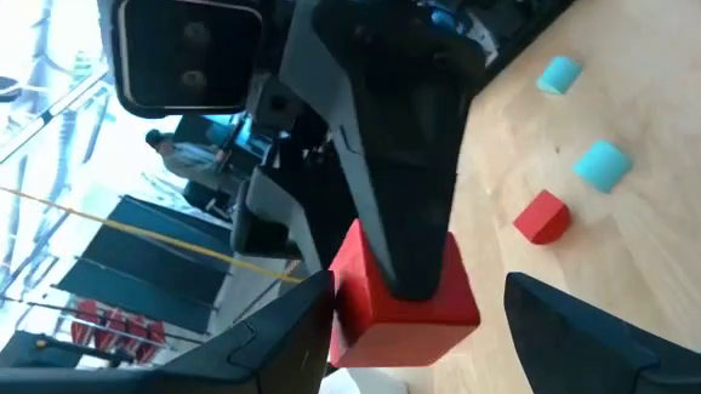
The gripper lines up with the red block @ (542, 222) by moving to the right.
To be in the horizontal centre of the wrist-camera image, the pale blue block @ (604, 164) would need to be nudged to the left.
